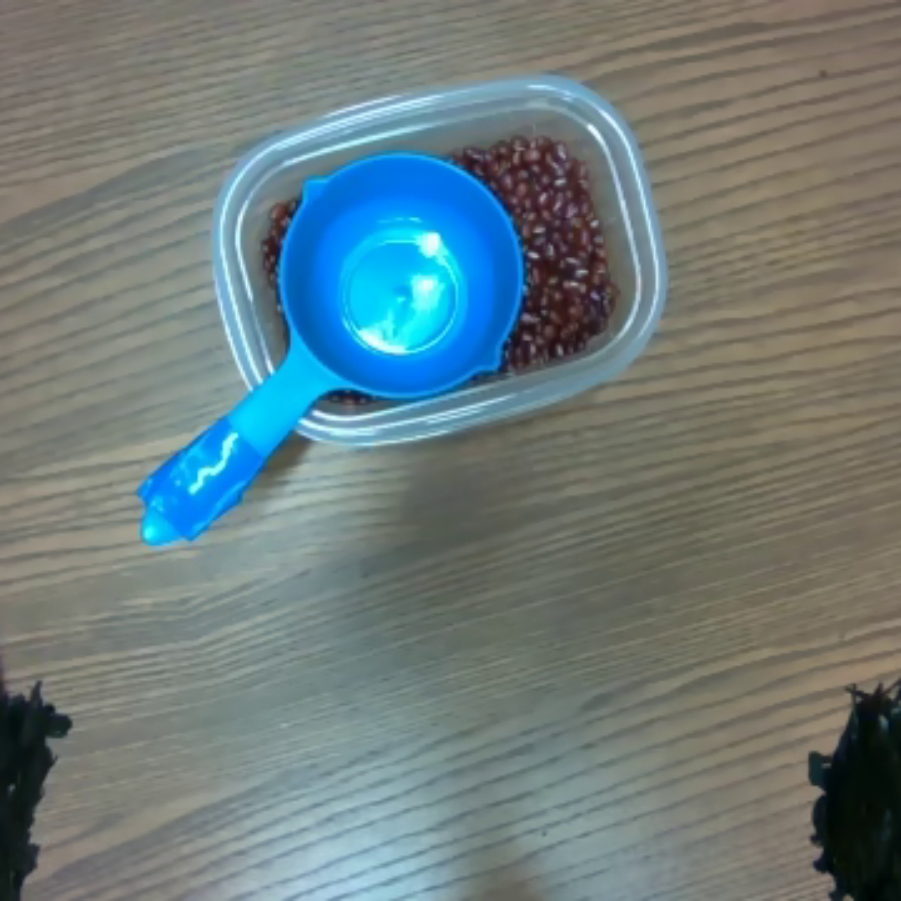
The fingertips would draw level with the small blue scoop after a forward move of 9.8 inches.
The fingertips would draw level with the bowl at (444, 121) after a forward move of 9.8 inches.
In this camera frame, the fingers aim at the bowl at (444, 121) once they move up.
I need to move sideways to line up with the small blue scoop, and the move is 0.8 inches to the left.
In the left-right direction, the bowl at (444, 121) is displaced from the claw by 0.1 inches to the left.
